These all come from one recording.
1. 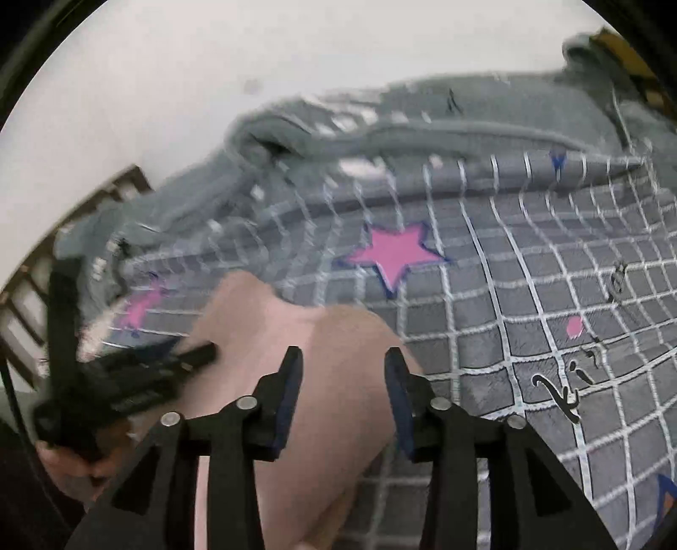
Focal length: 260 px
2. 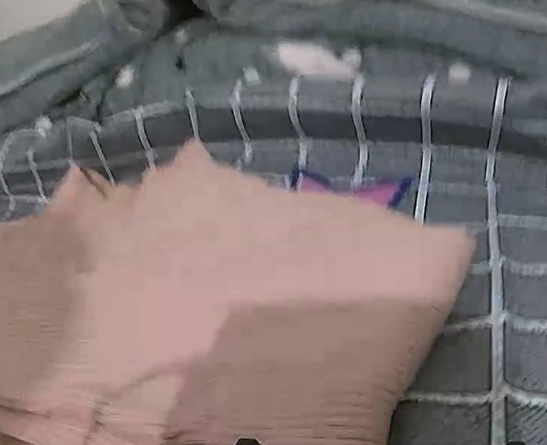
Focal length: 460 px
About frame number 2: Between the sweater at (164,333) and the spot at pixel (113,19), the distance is 32.6 centimeters.
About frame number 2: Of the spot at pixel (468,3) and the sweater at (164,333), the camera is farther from the spot at pixel (468,3).
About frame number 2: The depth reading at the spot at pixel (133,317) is 20.2 centimeters.
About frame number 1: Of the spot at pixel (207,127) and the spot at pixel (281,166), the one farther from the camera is the spot at pixel (207,127).
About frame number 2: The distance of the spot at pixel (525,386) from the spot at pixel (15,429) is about 20.2 centimeters.
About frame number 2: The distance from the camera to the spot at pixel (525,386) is 13.7 centimeters.
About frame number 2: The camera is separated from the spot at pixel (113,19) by 38.3 centimeters.
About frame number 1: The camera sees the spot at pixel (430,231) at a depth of 29.0 centimeters.
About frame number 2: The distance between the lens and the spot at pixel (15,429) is 15.5 centimeters.
